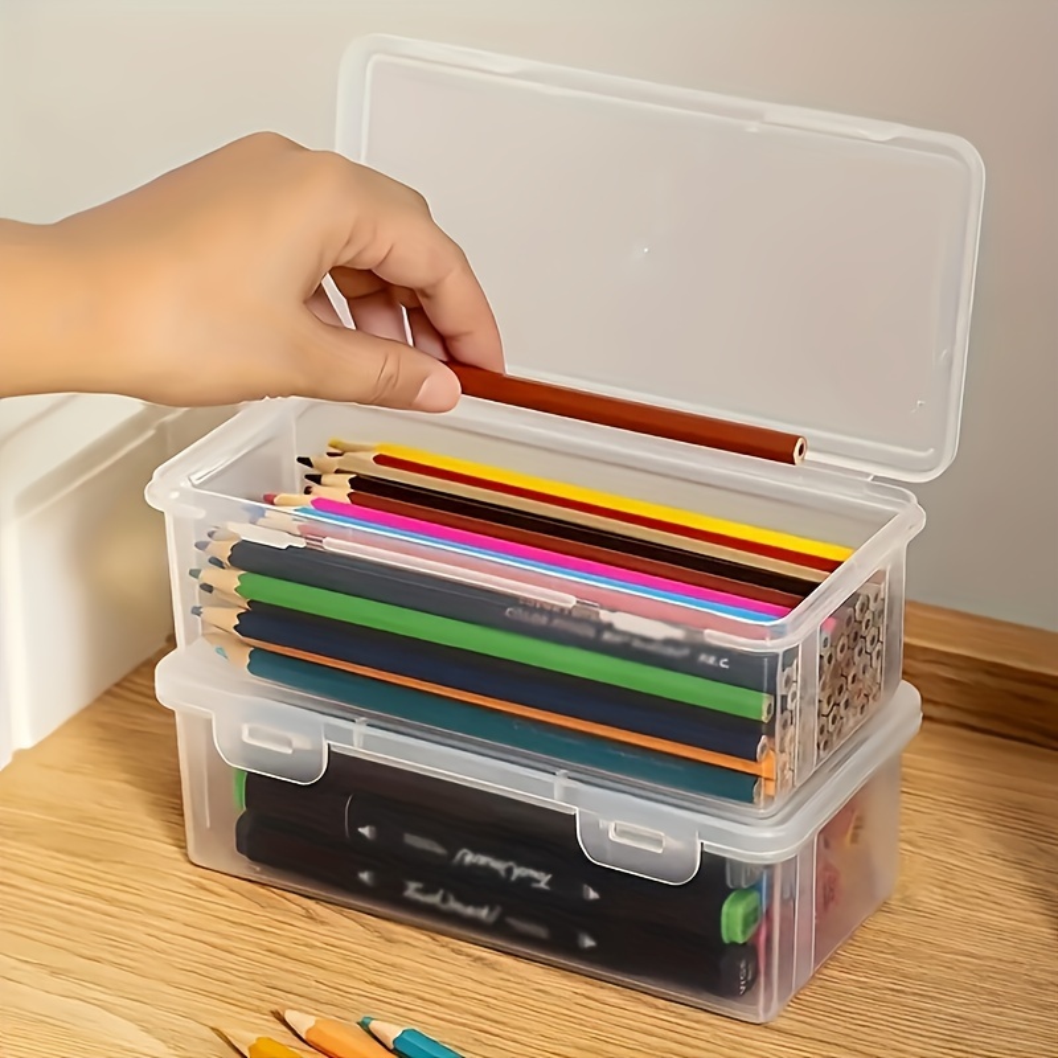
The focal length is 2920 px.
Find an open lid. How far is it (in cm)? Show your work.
Position in the image: (692, 244)
Endpoints: (343, 101), (962, 355)
Apparent size = sqrt((962 - 343)^2 + (355 - 101)^2) = 669 px
True size: about 20.5 cm
Distance = focal length * true size / apparent size = 2920 * 20.5 / 669 = 89.5 cm
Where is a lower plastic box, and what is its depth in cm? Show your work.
Position in the image: (538, 844)
Endpoints: (184, 775), (877, 902)
Apparent size = sqrt((877 - 184)^2 + (902 - 775)^2) = 705 px
True size: about 20.2 cm
Distance = focal length * true size / apparent size = 2920 * 20.2 / 705 = 83.7 cm
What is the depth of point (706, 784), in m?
0.803
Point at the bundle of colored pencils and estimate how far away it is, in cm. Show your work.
Position in the image: (538, 615)
Endpoints: (200, 546), (877, 684)
Apparent size = sqrt((877 - 200)^2 + (684 - 546)^2) = 691 px
True size: about 19.6 cm
Distance = focal length * true size / apparent size = 2920 * 19.6 / 691 = 82.8 cm
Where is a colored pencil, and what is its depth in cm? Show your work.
Position in the image: (499, 611)
Endpoints: (205, 544), (773, 675)
Apparent size = sqrt((773 - 205)^2 + (675 - 544)^2) = 583 px
True size: about 16.2 cm
Distance = focal length * true size / apparent size = 2920 * 16.2 / 583 = 81.1 cm
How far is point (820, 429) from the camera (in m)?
0.893
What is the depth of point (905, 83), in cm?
90.6
